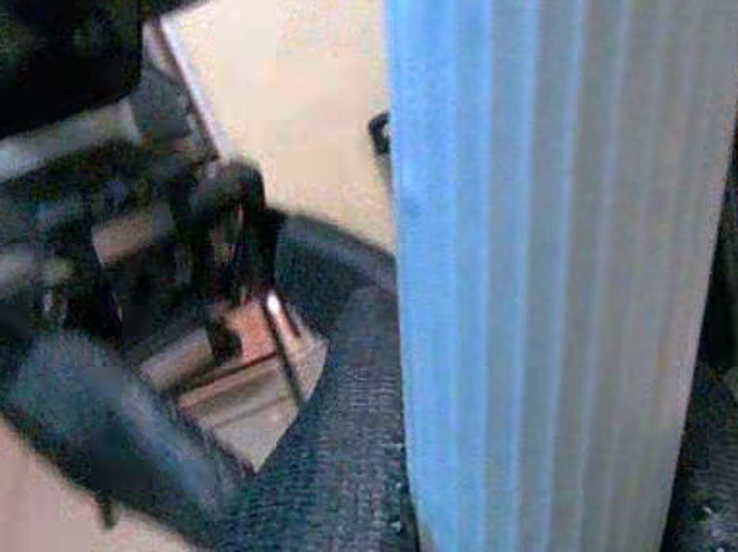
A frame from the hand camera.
- sensor-to-point at (155, 205) distance: 7.1 inches.
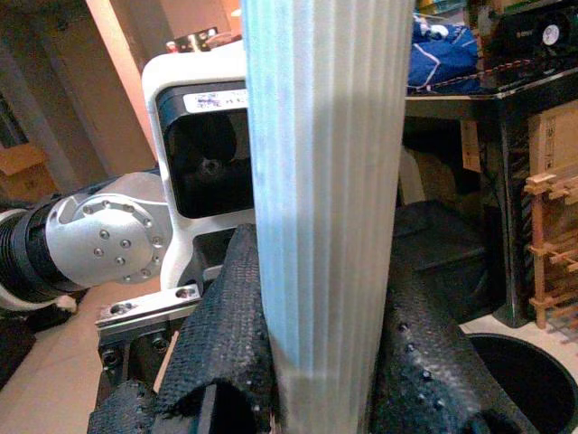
- sensor-to-point at (376, 386) distance: 2.7 inches.
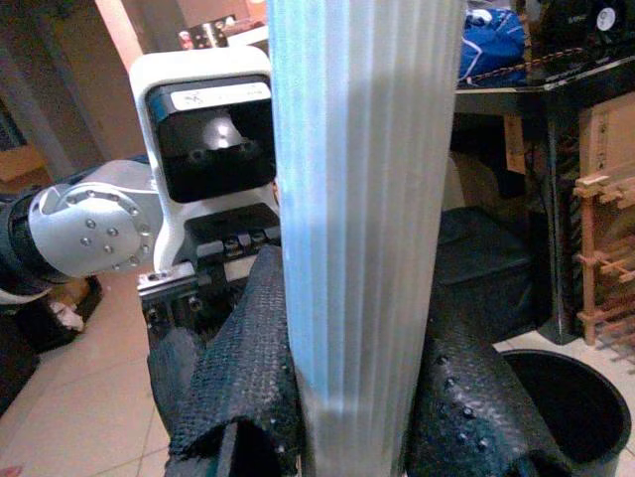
- sensor-to-point at (520, 102) distance: 36.9 inches.
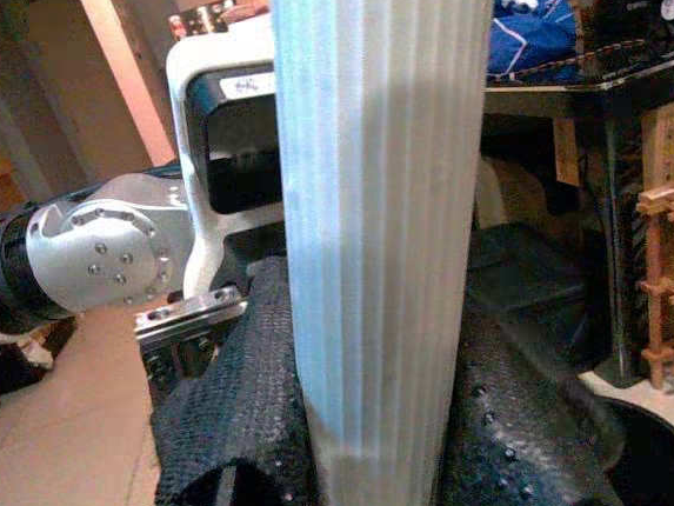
- sensor-to-point at (502, 2) distance: 51.2 inches.
